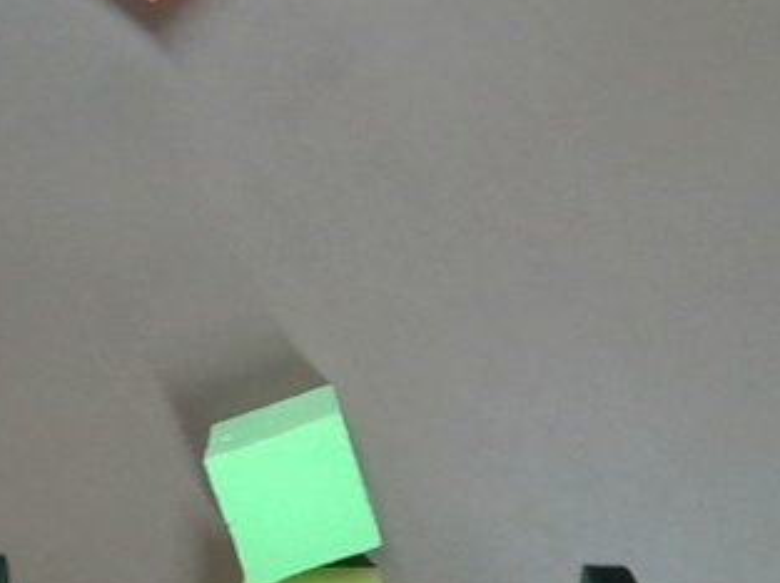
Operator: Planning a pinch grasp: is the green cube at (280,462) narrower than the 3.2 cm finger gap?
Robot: No.
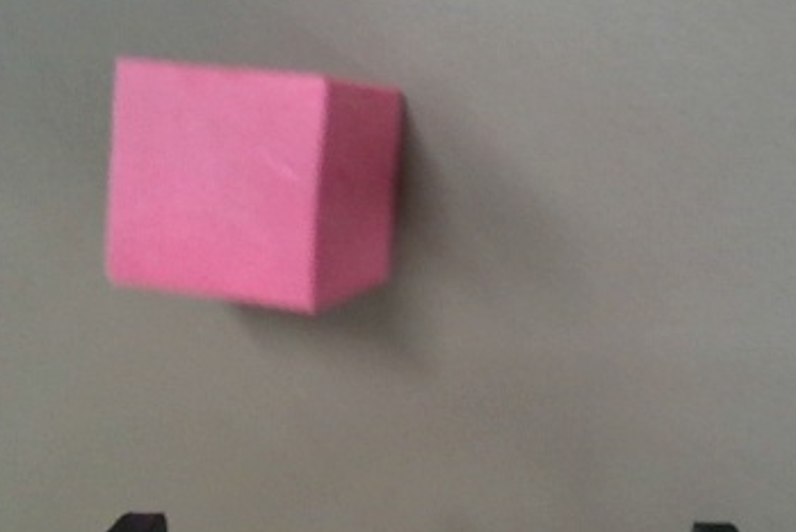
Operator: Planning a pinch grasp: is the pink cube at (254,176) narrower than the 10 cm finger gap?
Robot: Yes.
